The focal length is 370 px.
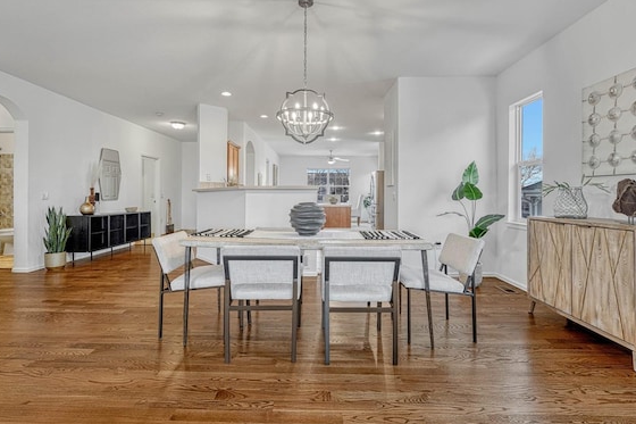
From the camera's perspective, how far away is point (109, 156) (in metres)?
6.89

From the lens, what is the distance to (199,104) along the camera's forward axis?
6.18 metres

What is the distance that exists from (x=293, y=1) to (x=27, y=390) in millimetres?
3165

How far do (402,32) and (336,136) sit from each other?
19.7 feet

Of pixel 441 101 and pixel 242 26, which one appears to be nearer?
pixel 242 26

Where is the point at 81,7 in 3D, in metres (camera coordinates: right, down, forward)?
(-1.95, -1.69, 2.98)

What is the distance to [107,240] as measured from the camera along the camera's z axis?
6165 millimetres

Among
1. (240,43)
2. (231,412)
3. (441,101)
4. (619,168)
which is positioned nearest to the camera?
(231,412)

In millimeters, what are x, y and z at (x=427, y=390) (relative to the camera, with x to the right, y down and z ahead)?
(607, 987, 2105)

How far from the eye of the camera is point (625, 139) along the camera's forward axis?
2856mm

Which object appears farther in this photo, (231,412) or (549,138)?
(549,138)

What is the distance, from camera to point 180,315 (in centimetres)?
335

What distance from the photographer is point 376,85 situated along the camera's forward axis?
5.24 meters

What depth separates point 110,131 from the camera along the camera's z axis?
700cm

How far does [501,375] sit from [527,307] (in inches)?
65.6

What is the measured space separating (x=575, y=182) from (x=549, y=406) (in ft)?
7.46

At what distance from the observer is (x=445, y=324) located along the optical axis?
3.16m

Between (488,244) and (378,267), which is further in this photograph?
(488,244)

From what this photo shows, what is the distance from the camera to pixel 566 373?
2.32 metres

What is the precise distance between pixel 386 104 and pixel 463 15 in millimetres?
2503

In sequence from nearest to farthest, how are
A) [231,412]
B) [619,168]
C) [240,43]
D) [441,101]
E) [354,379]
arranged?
[231,412], [354,379], [619,168], [240,43], [441,101]

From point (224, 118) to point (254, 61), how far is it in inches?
95.9

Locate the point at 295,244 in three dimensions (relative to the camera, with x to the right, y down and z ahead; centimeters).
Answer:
(-15, 22, 254)
